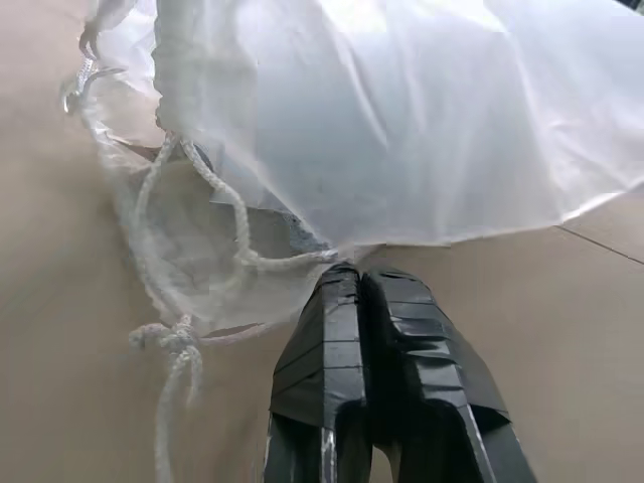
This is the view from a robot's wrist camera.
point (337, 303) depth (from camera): 7.1 cm.
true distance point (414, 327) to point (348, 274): 2.3 cm.
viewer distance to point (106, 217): 15.2 cm.
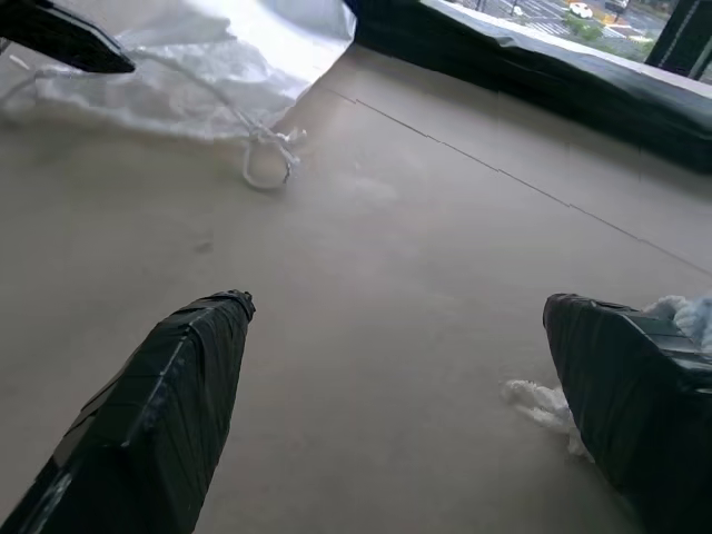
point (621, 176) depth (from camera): 32.2 cm.
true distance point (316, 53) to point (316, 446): 37.2 cm.
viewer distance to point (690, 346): 6.5 cm.
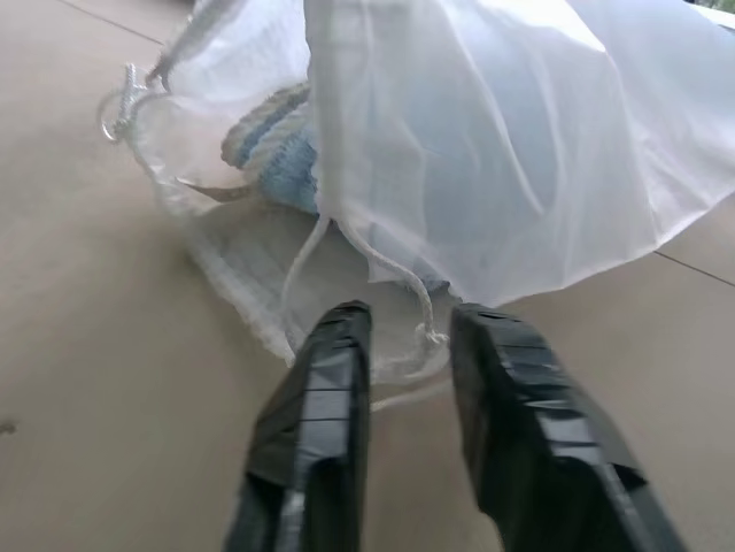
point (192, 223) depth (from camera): 16.9 cm.
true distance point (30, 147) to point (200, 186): 11.5 cm.
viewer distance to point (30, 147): 22.1 cm.
